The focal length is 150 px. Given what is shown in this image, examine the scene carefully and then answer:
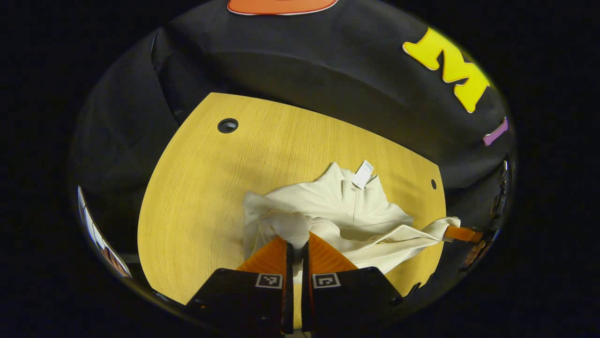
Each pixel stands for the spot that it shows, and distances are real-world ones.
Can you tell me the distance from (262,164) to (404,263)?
470 millimetres

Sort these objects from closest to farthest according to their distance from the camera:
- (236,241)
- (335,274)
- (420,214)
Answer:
(335,274) < (236,241) < (420,214)

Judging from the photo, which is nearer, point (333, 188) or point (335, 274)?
point (335, 274)

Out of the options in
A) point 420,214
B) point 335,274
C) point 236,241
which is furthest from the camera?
point 420,214

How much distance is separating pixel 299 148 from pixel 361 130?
0.217 meters

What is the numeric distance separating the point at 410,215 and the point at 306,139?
1.238 feet

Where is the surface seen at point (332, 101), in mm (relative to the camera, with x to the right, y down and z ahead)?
(92, -216, 361)

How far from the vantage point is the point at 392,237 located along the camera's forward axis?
0.829 ft

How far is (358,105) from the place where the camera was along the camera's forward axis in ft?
1.139

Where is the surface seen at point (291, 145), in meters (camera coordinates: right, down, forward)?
(-0.017, -0.065, 0.329)

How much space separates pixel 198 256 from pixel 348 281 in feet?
0.909

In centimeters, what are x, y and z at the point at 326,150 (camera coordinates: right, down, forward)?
(6.4, -5.5, 34.7)

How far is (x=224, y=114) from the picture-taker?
0.328m

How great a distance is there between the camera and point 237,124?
324mm

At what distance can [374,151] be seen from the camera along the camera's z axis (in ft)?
1.268

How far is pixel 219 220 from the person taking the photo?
233 millimetres

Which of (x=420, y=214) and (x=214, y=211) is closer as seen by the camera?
(x=214, y=211)

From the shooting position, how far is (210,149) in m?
0.285

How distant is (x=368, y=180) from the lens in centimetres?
33.6

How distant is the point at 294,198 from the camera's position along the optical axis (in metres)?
0.276

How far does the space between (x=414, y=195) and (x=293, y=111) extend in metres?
0.468

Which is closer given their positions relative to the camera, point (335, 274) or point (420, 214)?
point (335, 274)

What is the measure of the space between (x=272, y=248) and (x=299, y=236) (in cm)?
3.0
